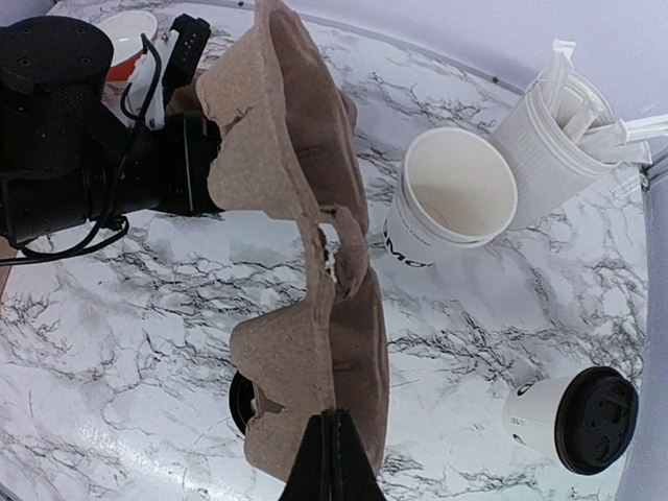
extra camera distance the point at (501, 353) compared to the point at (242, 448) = 4.4 centimetres.
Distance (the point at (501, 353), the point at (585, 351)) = 12.3 centimetres.
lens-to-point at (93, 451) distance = 26.0 centimetres.
